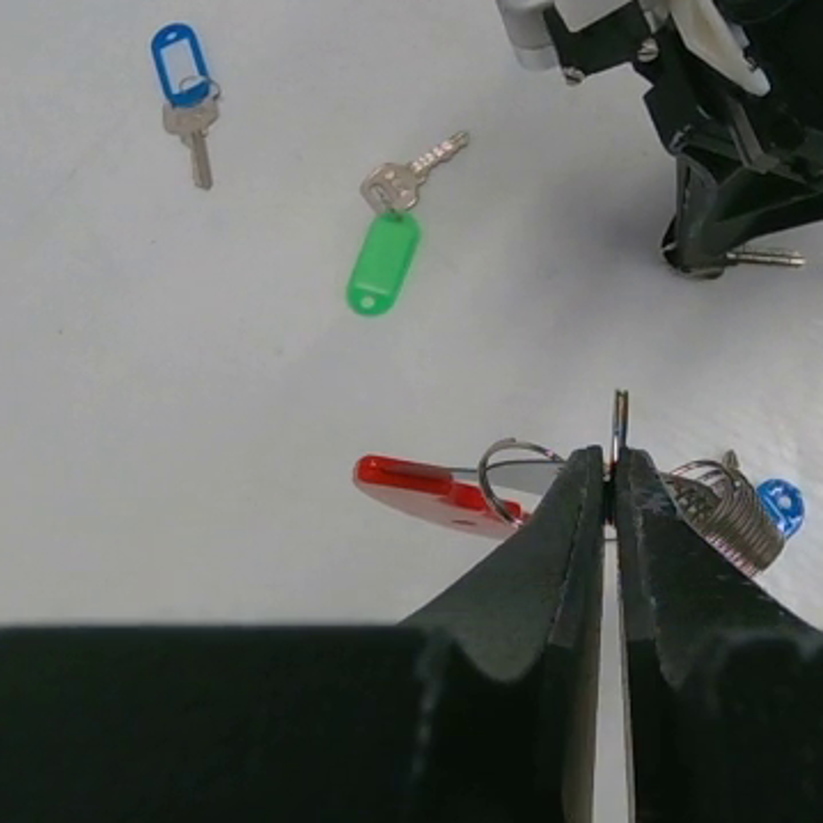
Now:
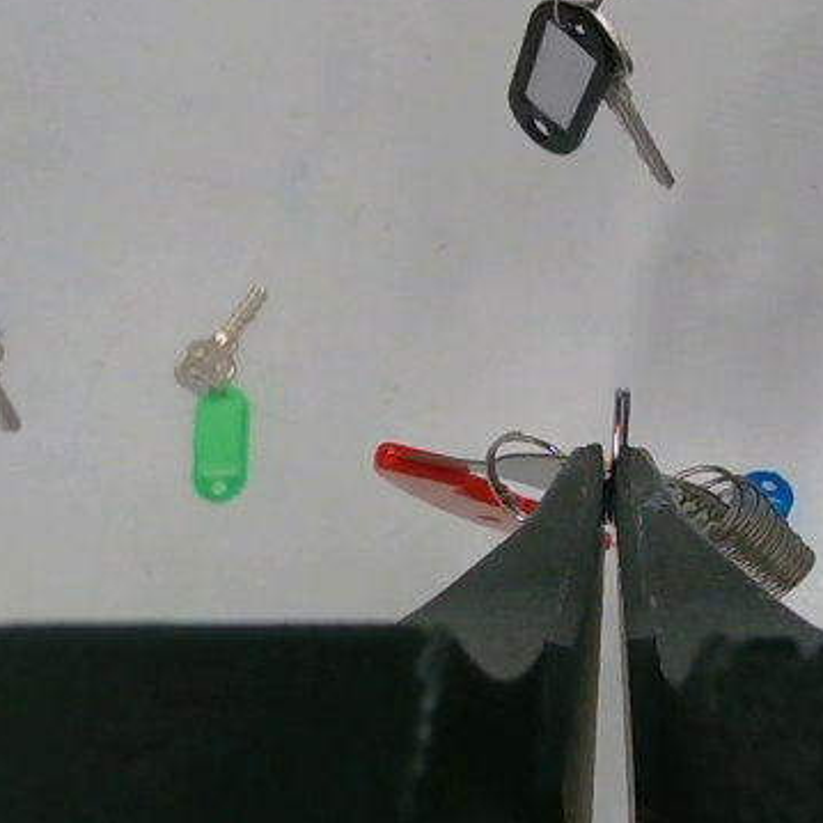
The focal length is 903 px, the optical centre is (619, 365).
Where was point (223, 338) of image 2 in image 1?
[417, 168]
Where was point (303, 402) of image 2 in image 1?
[469, 251]
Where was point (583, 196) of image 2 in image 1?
hidden
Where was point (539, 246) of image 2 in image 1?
hidden
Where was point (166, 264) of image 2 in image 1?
[386, 85]
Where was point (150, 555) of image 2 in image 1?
[286, 341]
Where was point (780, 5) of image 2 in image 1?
out of view
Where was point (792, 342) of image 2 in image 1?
out of view
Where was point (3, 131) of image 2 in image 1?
out of view
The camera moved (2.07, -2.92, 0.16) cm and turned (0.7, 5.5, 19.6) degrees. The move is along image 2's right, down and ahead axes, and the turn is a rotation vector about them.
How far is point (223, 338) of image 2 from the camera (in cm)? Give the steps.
In image 1: (417, 168)
Lens distortion: small
With the camera's turn undone = (417, 168) rotated by (-0.7, -5.5, -19.6) degrees = (271, 270)
Shift in y = 270 − 338 = -68 px
Pixels from centre = 270 − 365 = -95 px
Depth = (focal length × move down − pixels from centre × move ahead) ÷ shift = (903 × (-2.92) − (-95) × 0.16) ÷ (-68) = (-2636.76 − (-15.2)) ÷ (-68) = -2621.56 ÷ (-68) = 38.6 cm
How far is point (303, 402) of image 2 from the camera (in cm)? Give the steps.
In image 1: (469, 251)
Lens distortion: small
With the camera's turn undone = (469, 251) rotated by (-0.7, -5.5, -19.6) degrees = (351, 333)
Shift in y = 333 − 402 = -69 px
Pixels from centre = 333 − 365 = -32 px
Depth = (focal length × move down − pixels from centre × move ahead) ÷ shift = (903 × (-2.92) − (-32) × 0.16) ÷ (-69) = (-2636.76 − (-5.12)) ÷ (-69) = -2631.64 ÷ (-69) = 38.1 cm
